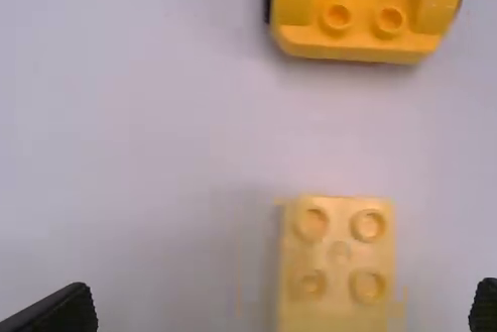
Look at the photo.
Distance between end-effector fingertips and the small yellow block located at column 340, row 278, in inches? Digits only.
0.8
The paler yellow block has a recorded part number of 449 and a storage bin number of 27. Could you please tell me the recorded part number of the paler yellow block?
449
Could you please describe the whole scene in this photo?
Two yellow toy building pieces with round studs rest on a plain, pale surface. One is partly cut off at the top edge, and the other, a paler block, is at the bottom. Dark gripper tips show in the lower left and lower right corners.
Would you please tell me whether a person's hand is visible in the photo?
No, there isn't one.
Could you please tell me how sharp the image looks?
Somewhat blurry
